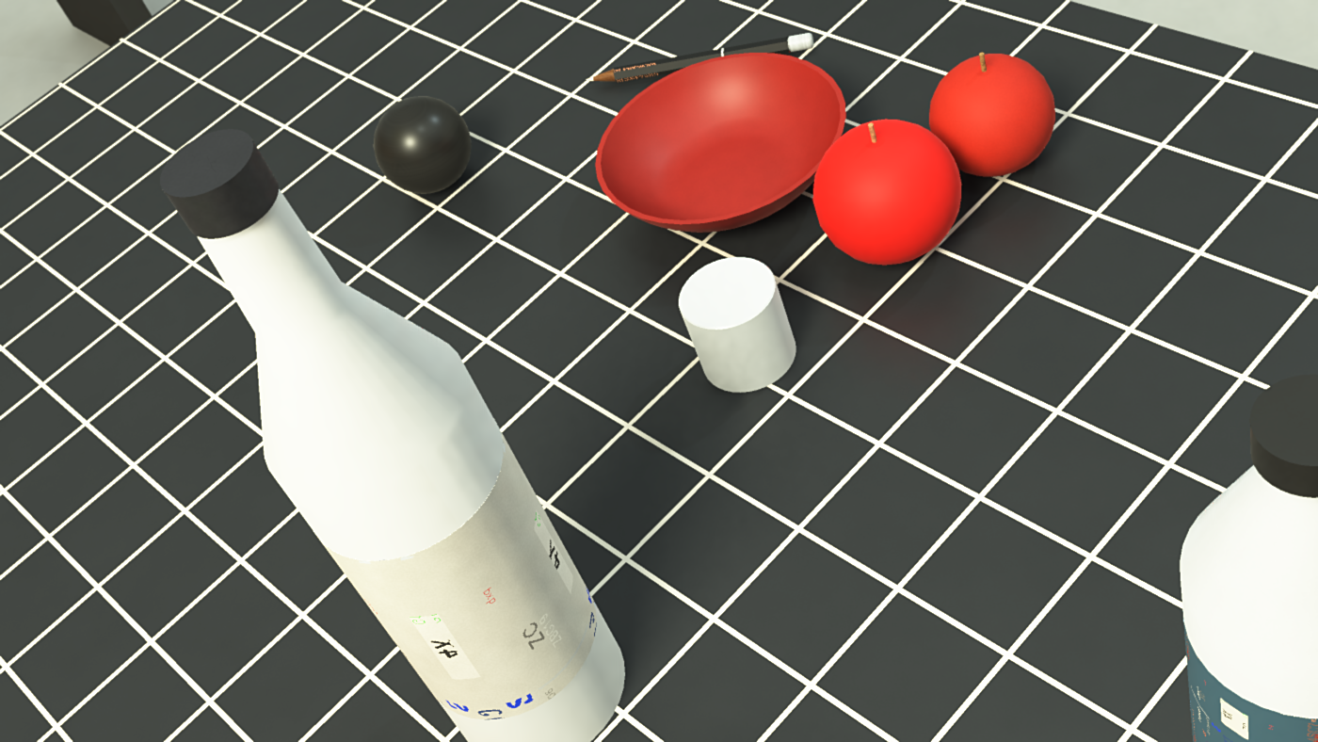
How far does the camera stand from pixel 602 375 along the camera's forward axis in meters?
0.795

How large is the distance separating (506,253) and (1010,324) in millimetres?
291

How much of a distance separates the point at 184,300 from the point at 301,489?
1.468 ft

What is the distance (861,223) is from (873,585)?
18.1 centimetres

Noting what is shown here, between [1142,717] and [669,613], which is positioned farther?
[669,613]

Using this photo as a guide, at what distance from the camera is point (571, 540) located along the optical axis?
72.8 cm

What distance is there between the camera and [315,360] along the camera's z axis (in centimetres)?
50.3

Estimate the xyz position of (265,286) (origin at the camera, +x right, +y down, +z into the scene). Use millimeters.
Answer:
(-121, -26, 484)

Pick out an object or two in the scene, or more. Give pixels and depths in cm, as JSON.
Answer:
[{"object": "ball", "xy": [422, 144], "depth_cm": 89.6}, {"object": "bowl", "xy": [721, 141], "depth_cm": 88.7}]

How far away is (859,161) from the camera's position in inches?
29.49

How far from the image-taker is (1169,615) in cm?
61.7

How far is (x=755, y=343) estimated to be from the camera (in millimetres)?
737

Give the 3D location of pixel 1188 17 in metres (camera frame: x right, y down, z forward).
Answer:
(0.756, -0.504, 2.249)

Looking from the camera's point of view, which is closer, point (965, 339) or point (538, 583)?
point (538, 583)

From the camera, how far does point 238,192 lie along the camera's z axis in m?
0.461

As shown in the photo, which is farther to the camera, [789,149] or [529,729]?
[789,149]

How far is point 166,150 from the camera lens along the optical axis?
1.055 metres

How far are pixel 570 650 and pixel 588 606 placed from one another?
2.3cm
